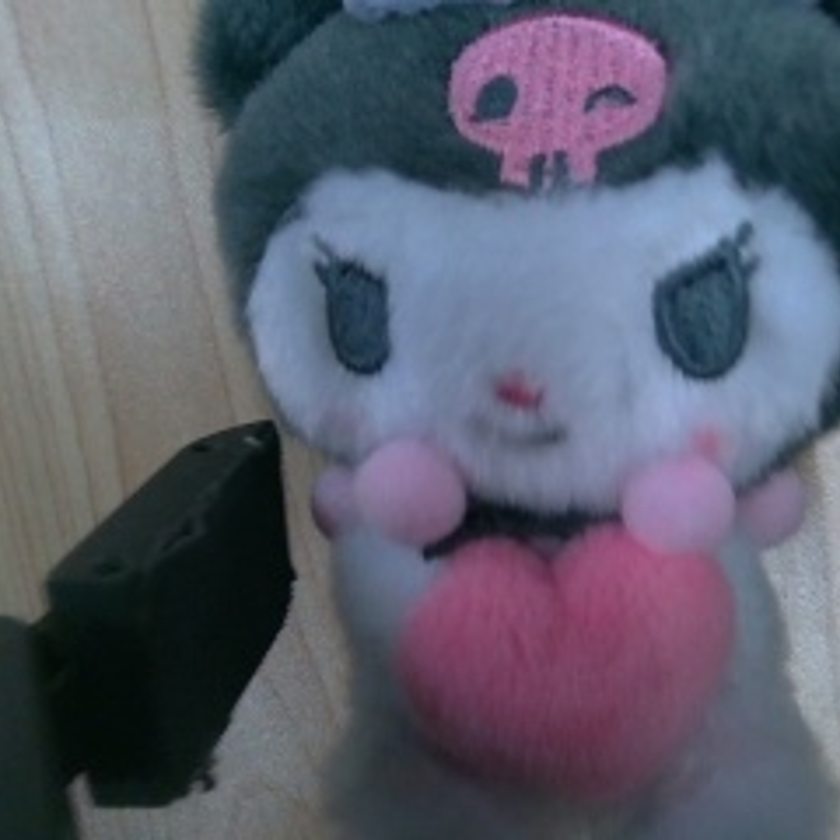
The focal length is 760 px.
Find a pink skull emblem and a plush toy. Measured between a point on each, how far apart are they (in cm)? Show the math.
Pink skull emblem: pixel (561, 75), depth ≈ 6.2 cm
Plush toy: pixel (575, 201), depth ≈ 6.2 cm
Difference in the image plane ≈ 1.0 cm
Depth difference = 6.2 − 6.2 = 0.0 cm
Total distance = √(difference in the image plane² + depth difference²) = √(1.0² + 0.0²) = 1.0 cm
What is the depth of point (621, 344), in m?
0.062
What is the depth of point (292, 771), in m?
0.122
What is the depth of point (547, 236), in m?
0.062
